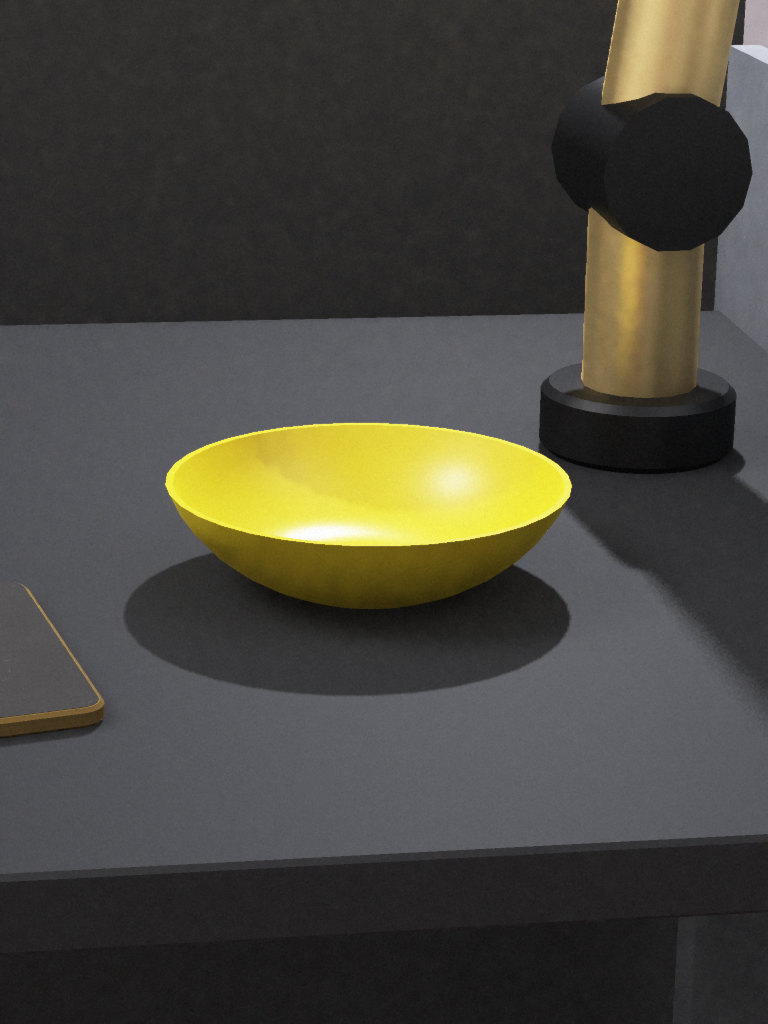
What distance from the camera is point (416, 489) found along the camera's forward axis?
44.77 inches

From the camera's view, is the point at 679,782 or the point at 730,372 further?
the point at 730,372

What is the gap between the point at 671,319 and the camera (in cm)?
122.8

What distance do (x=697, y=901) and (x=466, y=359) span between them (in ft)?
2.102

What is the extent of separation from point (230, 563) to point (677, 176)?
320 mm

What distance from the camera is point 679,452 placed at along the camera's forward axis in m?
1.228

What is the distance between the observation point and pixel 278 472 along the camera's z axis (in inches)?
44.59

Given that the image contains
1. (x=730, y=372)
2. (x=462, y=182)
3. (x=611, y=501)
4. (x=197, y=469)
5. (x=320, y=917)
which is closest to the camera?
(x=320, y=917)

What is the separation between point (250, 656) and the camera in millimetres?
991

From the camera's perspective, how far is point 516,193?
157.4 cm

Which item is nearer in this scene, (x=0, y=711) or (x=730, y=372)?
(x=0, y=711)

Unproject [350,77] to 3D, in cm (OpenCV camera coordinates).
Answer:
(-2.1, -27.2, 153.6)

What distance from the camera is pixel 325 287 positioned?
157.6 cm

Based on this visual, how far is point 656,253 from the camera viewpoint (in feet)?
3.984

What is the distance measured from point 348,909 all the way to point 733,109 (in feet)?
2.712

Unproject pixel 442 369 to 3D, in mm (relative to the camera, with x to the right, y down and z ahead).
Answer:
(34, -82, 1419)

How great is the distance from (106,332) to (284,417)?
21.4cm
